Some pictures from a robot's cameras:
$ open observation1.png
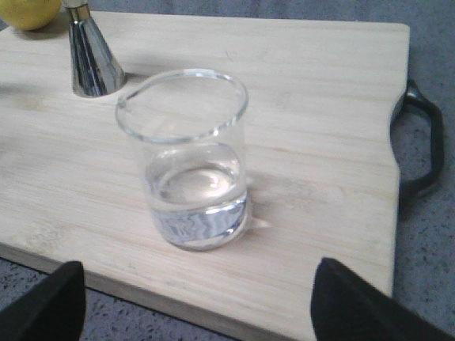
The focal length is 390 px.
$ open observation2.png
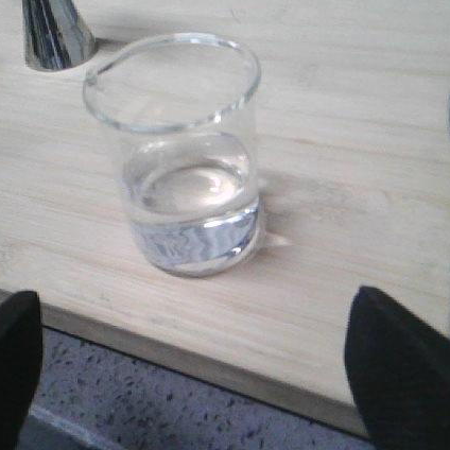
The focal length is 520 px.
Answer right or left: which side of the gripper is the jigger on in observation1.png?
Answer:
left
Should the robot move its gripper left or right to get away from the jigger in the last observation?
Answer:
right
